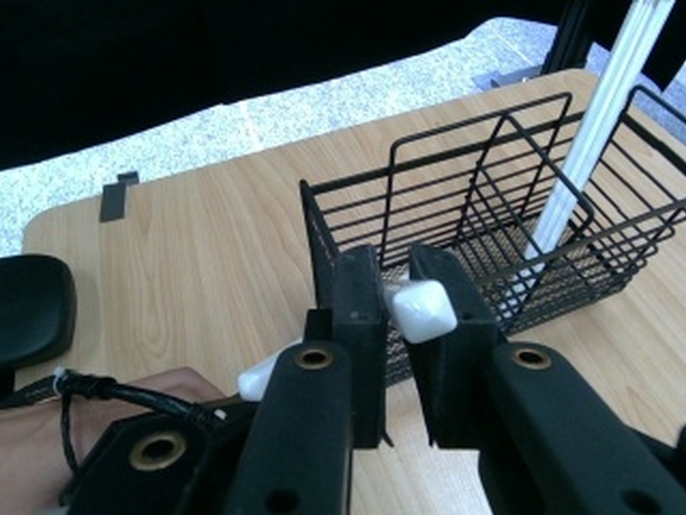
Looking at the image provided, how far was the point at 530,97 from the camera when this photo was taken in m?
0.492

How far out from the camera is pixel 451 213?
1.318 ft

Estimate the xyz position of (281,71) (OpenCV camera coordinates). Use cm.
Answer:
(-16.7, -50.9, 127.8)

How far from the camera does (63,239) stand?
401 mm

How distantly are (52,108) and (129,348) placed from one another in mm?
994

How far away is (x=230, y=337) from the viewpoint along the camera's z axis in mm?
338

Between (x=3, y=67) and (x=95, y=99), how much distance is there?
0.185 m

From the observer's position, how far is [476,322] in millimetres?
75

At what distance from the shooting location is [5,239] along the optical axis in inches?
49.65

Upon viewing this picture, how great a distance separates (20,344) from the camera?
12.29 inches

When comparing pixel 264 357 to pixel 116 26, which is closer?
pixel 264 357

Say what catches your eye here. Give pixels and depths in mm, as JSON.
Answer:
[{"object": "chopstick", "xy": [421, 310], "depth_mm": 77}, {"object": "standing stick", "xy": [582, 162], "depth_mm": 269}]

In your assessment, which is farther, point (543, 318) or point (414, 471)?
point (543, 318)

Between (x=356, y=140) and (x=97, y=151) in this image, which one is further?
(x=97, y=151)

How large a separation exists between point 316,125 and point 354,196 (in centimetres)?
109.2

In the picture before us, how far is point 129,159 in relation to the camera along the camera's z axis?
1.415 metres

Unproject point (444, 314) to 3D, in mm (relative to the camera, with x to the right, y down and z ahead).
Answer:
(17, 9, 76)

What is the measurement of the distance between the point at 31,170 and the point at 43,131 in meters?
0.379
